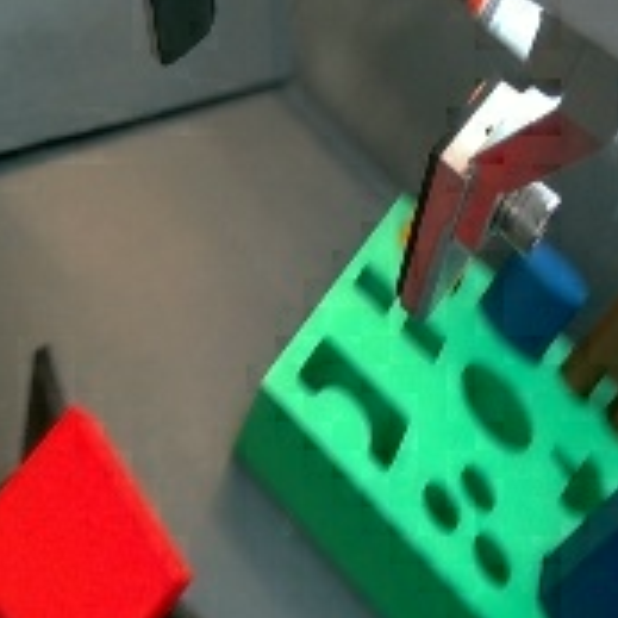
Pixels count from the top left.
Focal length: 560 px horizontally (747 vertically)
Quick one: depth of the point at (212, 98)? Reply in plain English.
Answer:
Its depth is about 522 mm.
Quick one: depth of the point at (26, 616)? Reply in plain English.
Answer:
Its depth is about 185 mm.
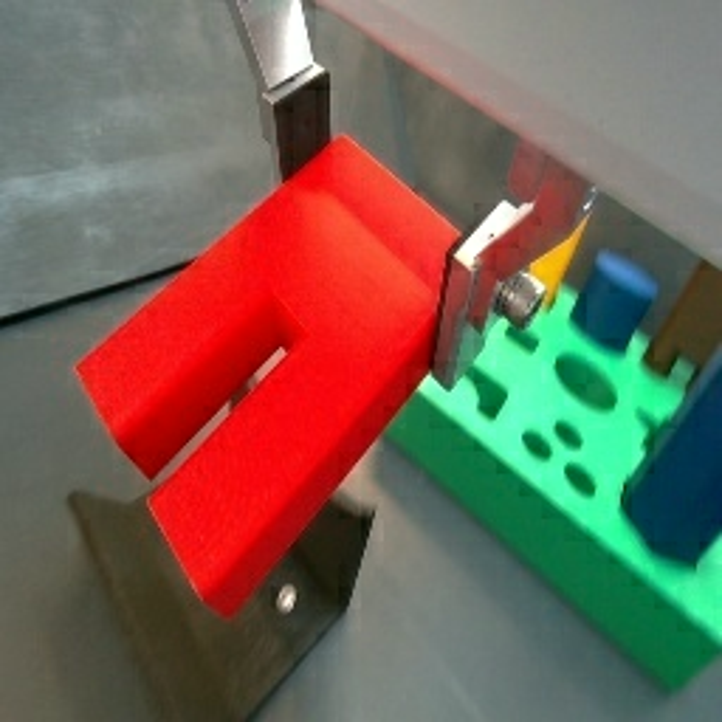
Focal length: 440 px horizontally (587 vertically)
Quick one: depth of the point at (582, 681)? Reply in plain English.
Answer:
Its depth is about 264 mm.
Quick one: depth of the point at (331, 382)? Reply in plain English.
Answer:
Its depth is about 121 mm.
